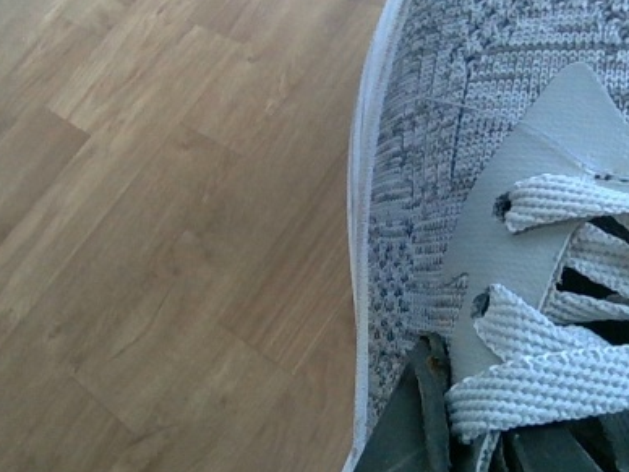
<question>Quick one: depth of the surface at column 320, row 437? Round it. Write numbers in words.</question>
<answer>Fifty-eight centimetres.</answer>
<question>which is nearer, the surface at column 381, row 338 or the surface at column 287, row 406</question>
<answer>The surface at column 381, row 338.</answer>
<question>The surface at column 213, row 333 — depth? Round it. Write numbers in words.</question>
<answer>Sixty-six centimetres.</answer>
<question>Which one's further back, the surface at column 68, row 339 or the surface at column 26, row 23?</question>
<answer>The surface at column 26, row 23.</answer>
<question>How far away from the viewer does the surface at column 297, row 219 sit? Round it. Write numbers in words.</question>
<answer>Sixty-eight centimetres.</answer>
